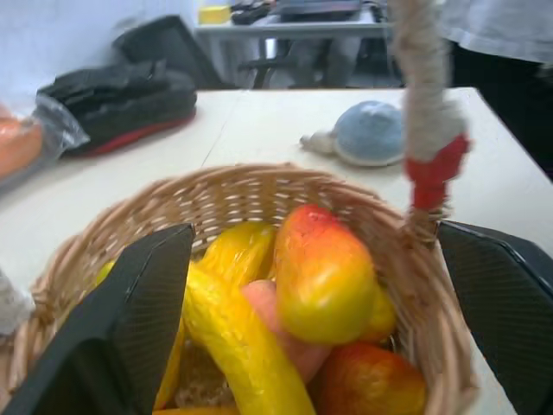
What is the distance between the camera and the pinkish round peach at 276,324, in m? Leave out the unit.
0.160

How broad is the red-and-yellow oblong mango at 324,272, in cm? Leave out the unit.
4.7

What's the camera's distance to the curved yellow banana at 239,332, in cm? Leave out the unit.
14.7

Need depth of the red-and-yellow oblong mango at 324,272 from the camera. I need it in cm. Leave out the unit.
15.2

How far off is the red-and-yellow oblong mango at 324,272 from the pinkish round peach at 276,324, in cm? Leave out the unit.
3.5

